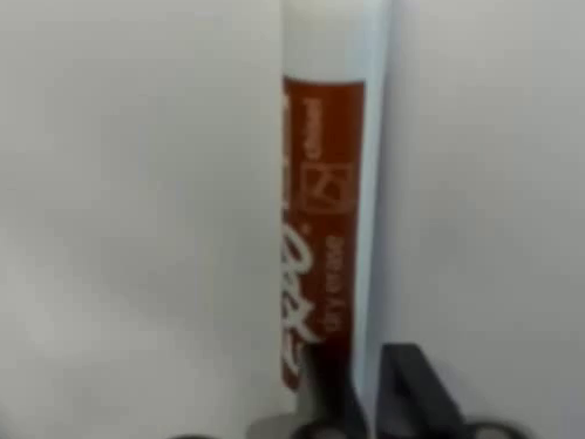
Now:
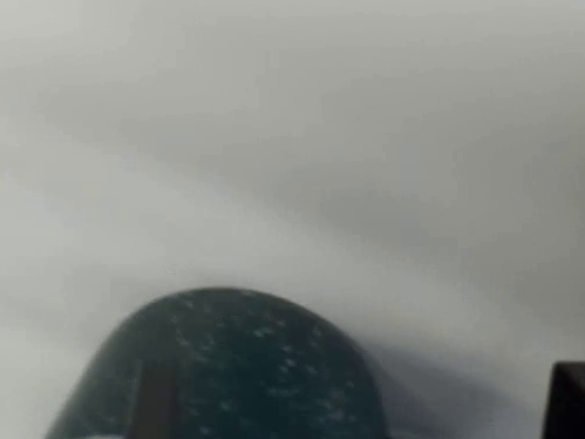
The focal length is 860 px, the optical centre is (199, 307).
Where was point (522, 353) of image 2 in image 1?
[131, 371]
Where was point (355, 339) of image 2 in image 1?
out of view
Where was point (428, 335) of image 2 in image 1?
[23, 328]
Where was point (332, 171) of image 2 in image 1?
out of view
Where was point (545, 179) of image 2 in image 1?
[178, 156]
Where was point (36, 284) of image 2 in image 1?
out of view
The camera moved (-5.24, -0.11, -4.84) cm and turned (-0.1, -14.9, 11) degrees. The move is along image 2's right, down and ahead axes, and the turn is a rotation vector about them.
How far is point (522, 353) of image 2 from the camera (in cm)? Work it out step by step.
Same point in image 1: (131, 371)
Lens distortion: small
With the camera's turn undone = (131, 371) rotated by (0.1, 14.9, -11) degrees = (369, 361)
Parallax in x = 369 − 522 = -153 px
Pixels from centre = 369 − 199 = 170 px
Depth = (focal length × move right − pixels from centre × move ahead) / parallax = (860 × (-5.24) − 170 × (-4.84)) / (-153) = (-4506.4 − (-822.8)) / (-153) = -3683.6 / (-153) = 24.1 cm
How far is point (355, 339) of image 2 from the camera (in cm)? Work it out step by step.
Same point in image 1: out of view, so can't triangulate
Depth ≈ 25.2 cm
